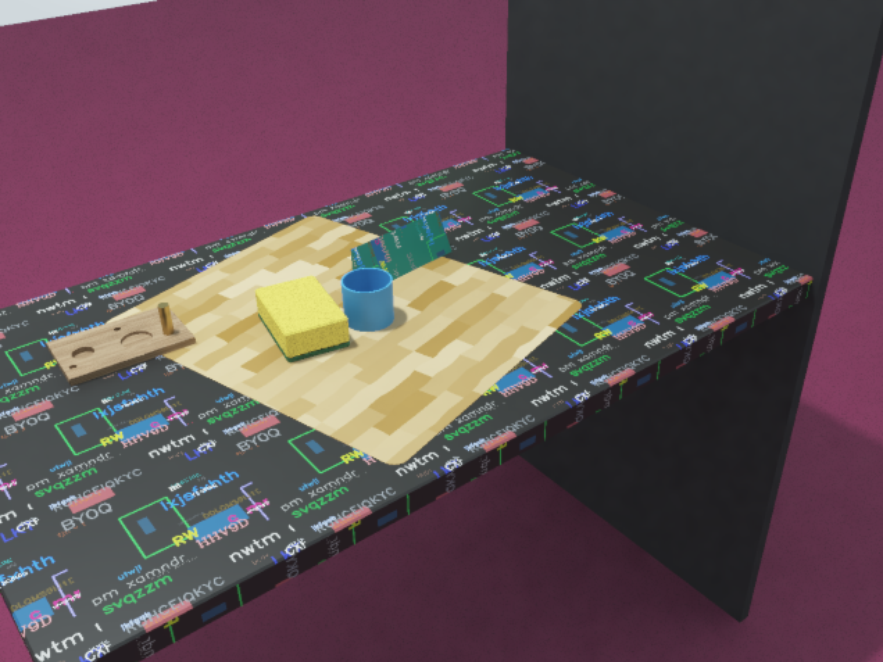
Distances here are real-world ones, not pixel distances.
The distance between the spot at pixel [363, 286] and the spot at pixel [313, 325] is 11 centimeters.
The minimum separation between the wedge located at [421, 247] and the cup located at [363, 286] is 3 centimeters.
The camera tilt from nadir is 58 deg.
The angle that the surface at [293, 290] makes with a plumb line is 90 deg.
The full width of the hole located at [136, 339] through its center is 4 centimeters.
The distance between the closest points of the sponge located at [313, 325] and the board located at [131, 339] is 8 centimeters.
